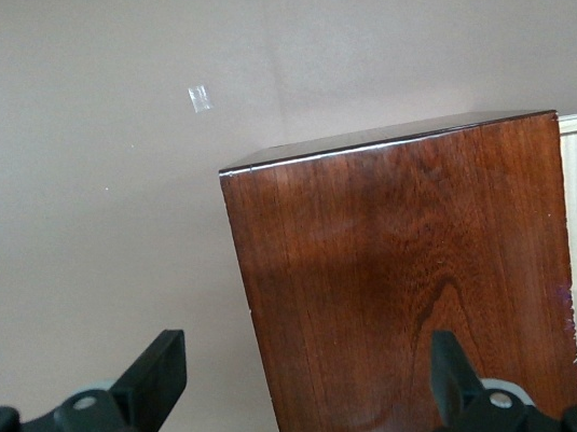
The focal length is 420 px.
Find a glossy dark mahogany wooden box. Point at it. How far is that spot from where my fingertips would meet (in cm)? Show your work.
Where the fingertips would meet: pixel (308, 346), depth ~ 16.4 cm
Glossy dark mahogany wooden box: pixel (382, 237), depth ~ 32.1 cm
Forward = object depth - fingertip depth = 32.1 - 16.4 = 15.7 cm
Right of the fingertips ~ 4.7 cm
Down from the fingertips ~ -2.5 cm
Straight-line distance = sqrt(forward**2 + right**2 + down**2) = sqrt(15.7**2 + 4.7**2 + (-2.5)**2) = 16.6 cm
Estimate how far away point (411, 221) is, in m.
0.32
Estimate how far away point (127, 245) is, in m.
0.53
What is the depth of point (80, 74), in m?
0.49
